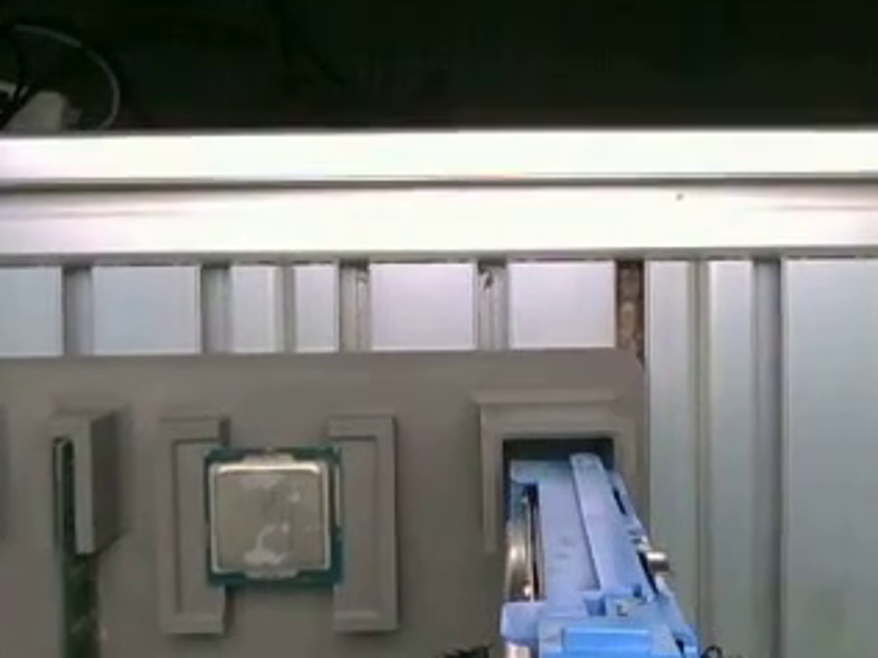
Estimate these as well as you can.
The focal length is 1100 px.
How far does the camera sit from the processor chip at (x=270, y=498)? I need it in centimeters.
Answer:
29.6 cm
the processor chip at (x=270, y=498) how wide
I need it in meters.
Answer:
0.035 m
